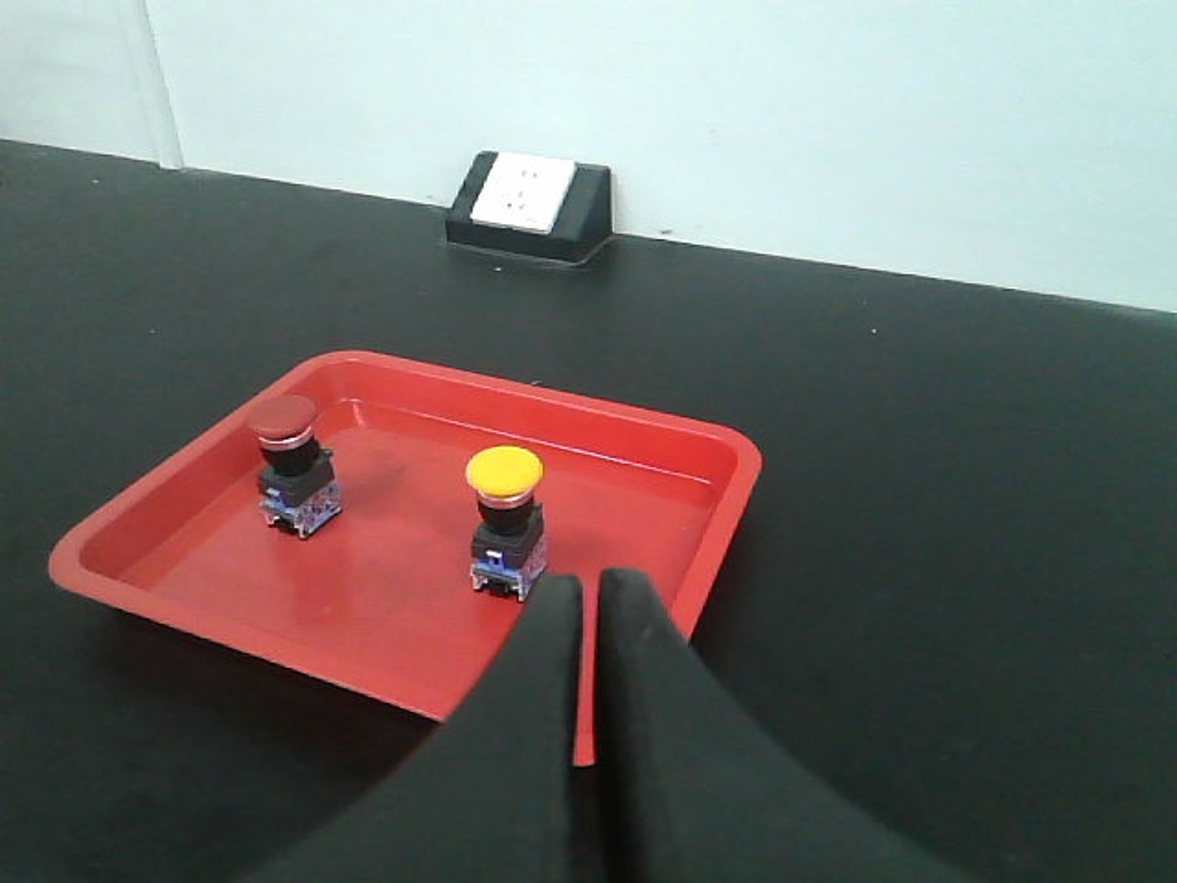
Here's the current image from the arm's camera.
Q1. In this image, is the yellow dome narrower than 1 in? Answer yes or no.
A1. no

